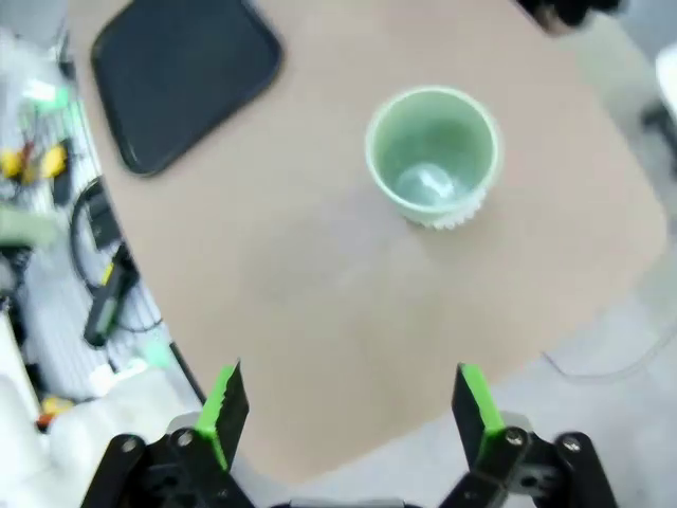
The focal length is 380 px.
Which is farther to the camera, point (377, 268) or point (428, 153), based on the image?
point (377, 268)

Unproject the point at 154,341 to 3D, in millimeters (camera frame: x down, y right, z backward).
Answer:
(135, -326, -611)

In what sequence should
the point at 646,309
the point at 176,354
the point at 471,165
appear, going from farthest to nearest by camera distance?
the point at 646,309 → the point at 176,354 → the point at 471,165

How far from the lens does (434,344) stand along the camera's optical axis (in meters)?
0.390

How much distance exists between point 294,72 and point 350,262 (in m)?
0.240

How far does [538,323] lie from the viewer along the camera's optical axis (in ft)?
1.206

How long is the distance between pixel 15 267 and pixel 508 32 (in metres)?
1.024

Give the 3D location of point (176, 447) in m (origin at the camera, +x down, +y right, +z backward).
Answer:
(0.048, -0.043, -0.087)

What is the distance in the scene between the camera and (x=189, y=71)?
44.8 centimetres

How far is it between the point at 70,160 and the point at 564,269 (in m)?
0.911

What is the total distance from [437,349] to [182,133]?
40.7cm

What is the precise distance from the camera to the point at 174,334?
44.7cm

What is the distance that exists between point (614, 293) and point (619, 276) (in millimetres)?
20

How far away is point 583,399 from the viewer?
1097 mm

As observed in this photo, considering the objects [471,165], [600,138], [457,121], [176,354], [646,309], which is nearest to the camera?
[457,121]

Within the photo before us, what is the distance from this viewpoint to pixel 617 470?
1.054 meters

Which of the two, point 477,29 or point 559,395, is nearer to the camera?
point 477,29

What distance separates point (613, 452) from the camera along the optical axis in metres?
1.062

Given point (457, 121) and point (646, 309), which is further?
point (646, 309)

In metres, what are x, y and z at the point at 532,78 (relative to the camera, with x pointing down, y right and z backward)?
(-0.216, 0.223, -0.366)

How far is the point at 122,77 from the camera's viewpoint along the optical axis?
1.557ft

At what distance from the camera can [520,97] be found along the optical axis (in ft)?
1.212

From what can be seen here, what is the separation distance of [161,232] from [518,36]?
511 millimetres
